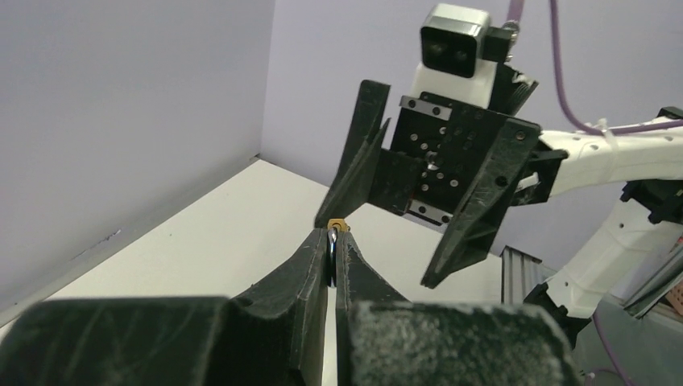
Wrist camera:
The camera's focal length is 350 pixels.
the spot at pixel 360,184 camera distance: 0.269m
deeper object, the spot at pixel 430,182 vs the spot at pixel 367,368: the spot at pixel 430,182
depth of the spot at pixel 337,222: 0.190m
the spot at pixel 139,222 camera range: 0.709m
